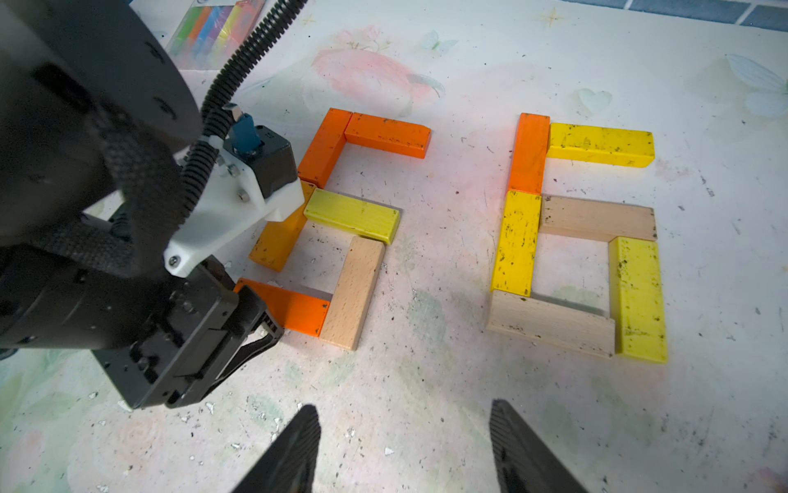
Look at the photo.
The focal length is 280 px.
Is the yellow bar at x=513, y=271 leftwards compared to the claw? No
Robot, how far forward along the gripper's pointing direction is the yellow block at x=636, y=284 from your fingertips? Give it in millimetres. The yellow block at x=636, y=284 is 123 millimetres ahead.
Looking at the image, how far left or right of the fingertips is the yellow block at x=636, y=284? Give it in millimetres. That's 185 millimetres right.
